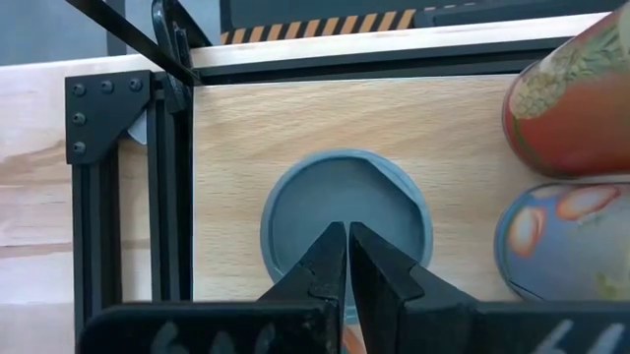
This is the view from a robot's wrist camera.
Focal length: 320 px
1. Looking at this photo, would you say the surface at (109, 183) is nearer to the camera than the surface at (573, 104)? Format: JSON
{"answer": false}
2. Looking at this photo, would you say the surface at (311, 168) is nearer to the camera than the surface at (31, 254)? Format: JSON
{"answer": true}
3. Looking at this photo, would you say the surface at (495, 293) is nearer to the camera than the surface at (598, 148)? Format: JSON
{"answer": false}
